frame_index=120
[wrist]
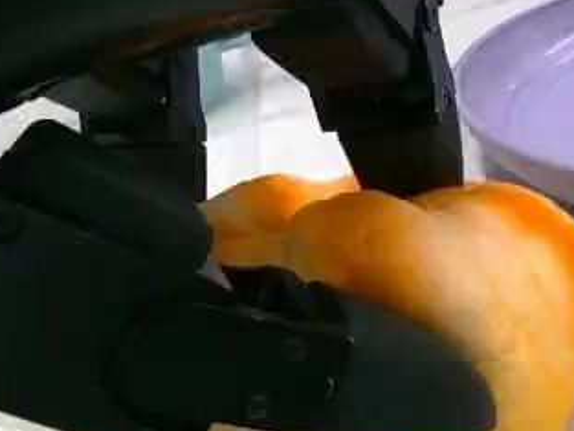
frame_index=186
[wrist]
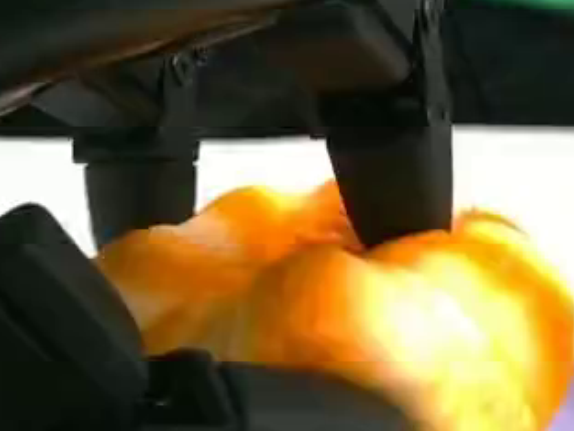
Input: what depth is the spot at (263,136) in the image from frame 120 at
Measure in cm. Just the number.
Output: 33.7
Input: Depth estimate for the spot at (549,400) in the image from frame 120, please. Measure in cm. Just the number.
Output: 12.1
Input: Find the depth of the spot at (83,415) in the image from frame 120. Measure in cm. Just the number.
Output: 8.5
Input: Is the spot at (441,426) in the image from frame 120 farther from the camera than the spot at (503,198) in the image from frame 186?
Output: no
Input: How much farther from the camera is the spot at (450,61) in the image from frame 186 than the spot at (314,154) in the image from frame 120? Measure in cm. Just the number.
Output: 53.4
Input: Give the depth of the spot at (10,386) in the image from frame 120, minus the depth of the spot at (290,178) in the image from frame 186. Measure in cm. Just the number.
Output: -36.0
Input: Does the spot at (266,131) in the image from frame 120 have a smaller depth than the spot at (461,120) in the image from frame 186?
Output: yes
